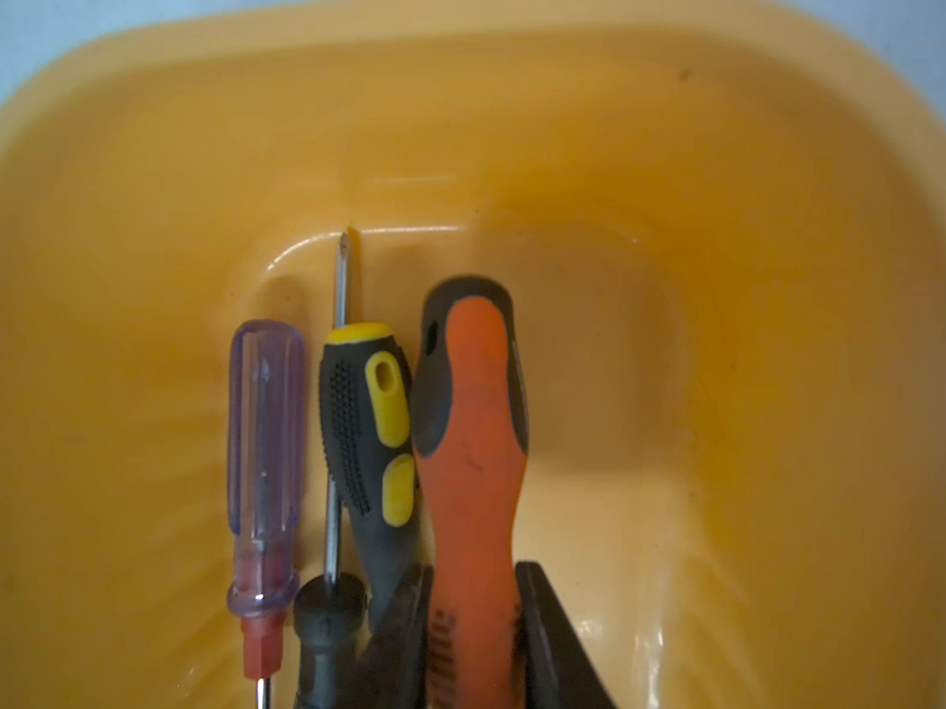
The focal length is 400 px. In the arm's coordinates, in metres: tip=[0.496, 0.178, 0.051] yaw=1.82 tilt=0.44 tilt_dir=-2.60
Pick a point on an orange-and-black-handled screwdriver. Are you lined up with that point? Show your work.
Orange-and-black-handled screwdriver: at (467, 678)
Going straight down, the gripper lands at: (474, 585)
Gap right in the image ≈ 0.002 m
Gap up in the image ≈ 0.001 m
Image right, in the arm's axes = (cos(yaw), sin(yaw)) = (cos(1.82), sin(1.82)) = (-0.247, 0.969)
Image up, in the arm's axes = (-sin(yaw), cos(yaw)) = (-0.969, -0.247)
Move = gap right · image right + gap up · image up = 0.002 · (-0.247, 0.969) + 0.001 · (-0.969, -0.247) = (-0.001, 0.002) m
Goal = tip + move = (0.496, 0.178) + (-0.001, 0.002) = (0.495, 0.180) m
Distance to move = √((-0.001)² + 0.002²) = 0.002 m
Lined up (within 0.02 m)? 0.002 < 0.02, so yes
